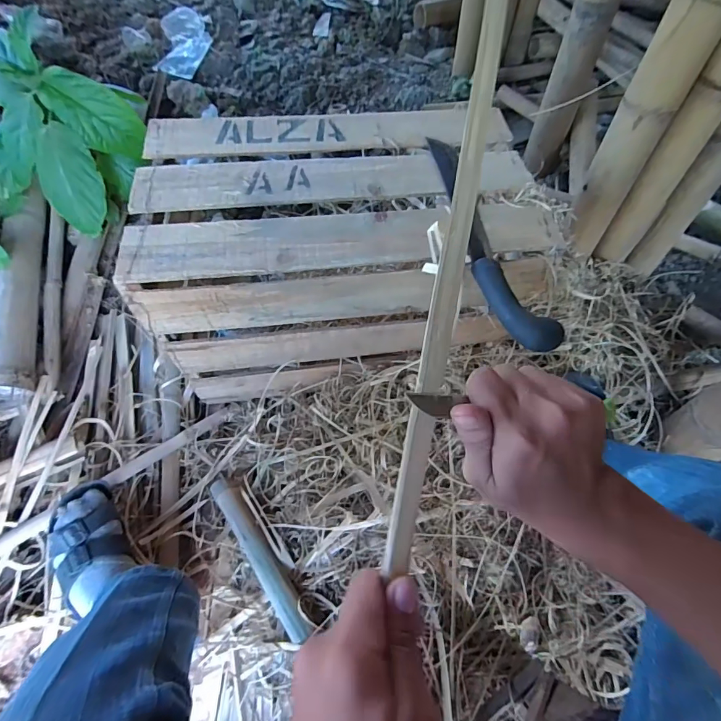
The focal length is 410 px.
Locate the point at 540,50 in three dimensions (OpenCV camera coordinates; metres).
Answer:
(0.588, -1.012, 1.345)

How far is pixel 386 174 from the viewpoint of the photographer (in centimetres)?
61.6

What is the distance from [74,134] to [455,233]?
89.3cm

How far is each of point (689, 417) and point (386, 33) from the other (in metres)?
1.596

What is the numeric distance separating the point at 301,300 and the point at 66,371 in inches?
24.35

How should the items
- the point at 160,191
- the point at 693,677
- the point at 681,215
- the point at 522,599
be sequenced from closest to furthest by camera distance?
the point at 693,677, the point at 160,191, the point at 522,599, the point at 681,215

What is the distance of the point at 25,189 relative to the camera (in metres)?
0.900

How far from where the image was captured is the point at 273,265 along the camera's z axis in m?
0.529

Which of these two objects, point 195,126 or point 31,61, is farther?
point 31,61

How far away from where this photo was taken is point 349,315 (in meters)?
0.622

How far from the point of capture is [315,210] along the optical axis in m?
1.125

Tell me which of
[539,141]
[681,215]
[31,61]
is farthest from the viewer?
[539,141]

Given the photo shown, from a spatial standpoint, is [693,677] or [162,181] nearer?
[693,677]

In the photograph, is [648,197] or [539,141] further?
[539,141]

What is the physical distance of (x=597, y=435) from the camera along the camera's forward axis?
0.250m

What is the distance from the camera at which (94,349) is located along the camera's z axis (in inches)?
34.08

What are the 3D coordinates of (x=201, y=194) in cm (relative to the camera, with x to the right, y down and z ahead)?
(-22.5, -23.6, 58.3)

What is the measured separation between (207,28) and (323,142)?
1296mm

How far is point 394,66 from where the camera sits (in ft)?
4.740

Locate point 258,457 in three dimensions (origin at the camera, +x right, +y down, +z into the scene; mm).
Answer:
(-186, 177, 752)

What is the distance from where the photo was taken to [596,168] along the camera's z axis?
755 mm

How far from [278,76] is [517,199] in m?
1.159

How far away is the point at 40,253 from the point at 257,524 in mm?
760
